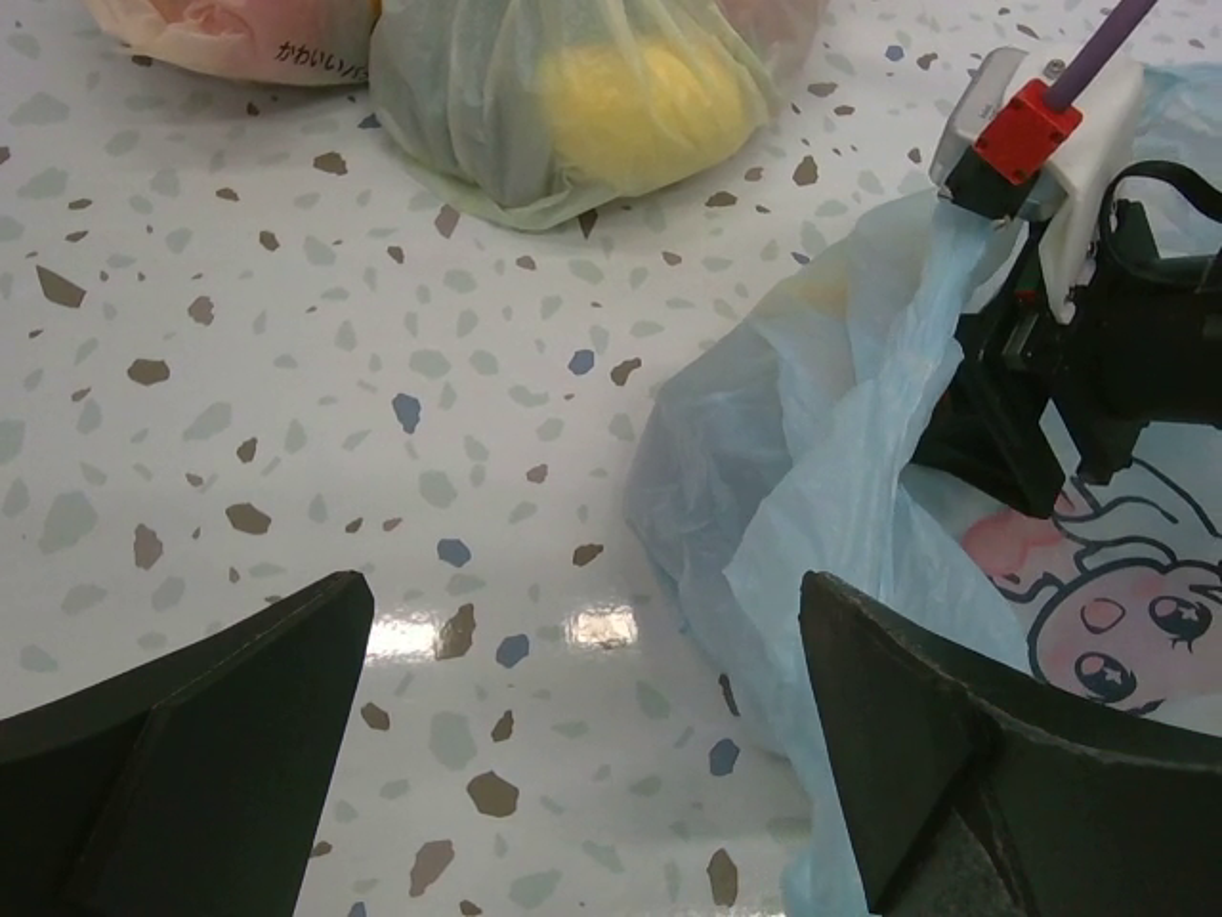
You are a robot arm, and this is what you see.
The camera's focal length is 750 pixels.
Q: Width of the round yellow fruit @ (652, 113) please. Reply in plain English.
A: Somewhere near 2.5 inches.
Q: How far away does the round yellow fruit @ (652, 113) sit from the point where this was shot? Reply in plain English.
A: I'd estimate 13.1 inches.
